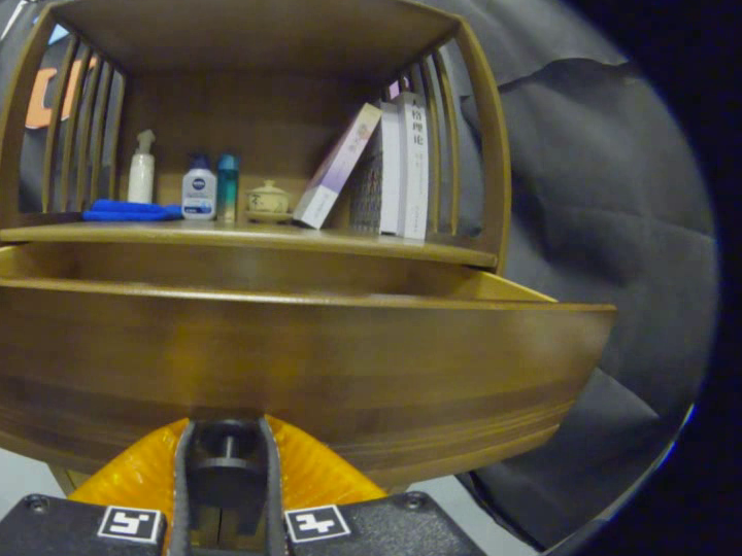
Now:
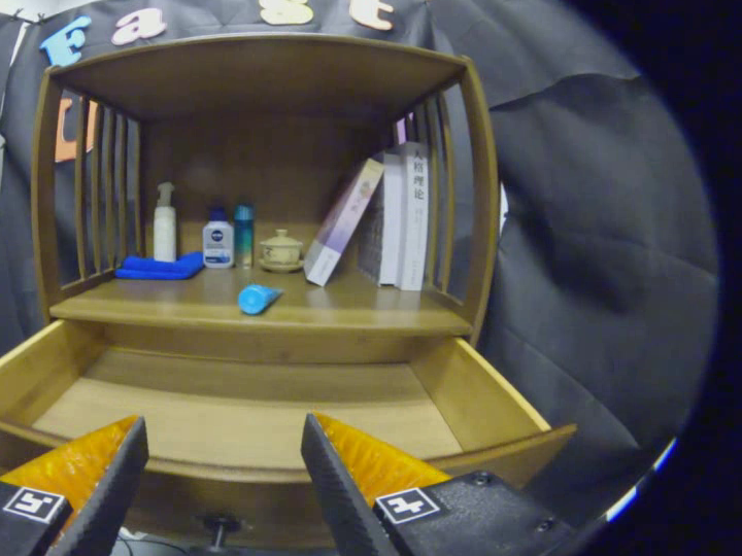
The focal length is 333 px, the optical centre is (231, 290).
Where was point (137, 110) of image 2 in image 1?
[125, 59]
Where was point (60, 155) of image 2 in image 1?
[34, 121]
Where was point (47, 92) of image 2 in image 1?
[43, 22]
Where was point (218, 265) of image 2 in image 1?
[198, 215]
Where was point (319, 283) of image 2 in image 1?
[314, 225]
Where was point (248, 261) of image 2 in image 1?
[231, 214]
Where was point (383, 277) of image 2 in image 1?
[383, 224]
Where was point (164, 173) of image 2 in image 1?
[145, 127]
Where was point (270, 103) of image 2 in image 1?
[262, 56]
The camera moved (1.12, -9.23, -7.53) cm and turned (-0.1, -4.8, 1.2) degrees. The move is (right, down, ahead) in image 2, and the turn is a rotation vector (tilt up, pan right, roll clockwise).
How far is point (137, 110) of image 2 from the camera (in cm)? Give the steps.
Same point in image 1: (125, 59)
Lens distortion: too large to triangulate
Depth by eye ≈ 53.9 cm
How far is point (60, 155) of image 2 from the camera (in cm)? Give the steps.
Same point in image 1: (34, 121)
Lens distortion: too large to triangulate
Depth by eye ≈ 93.3 cm
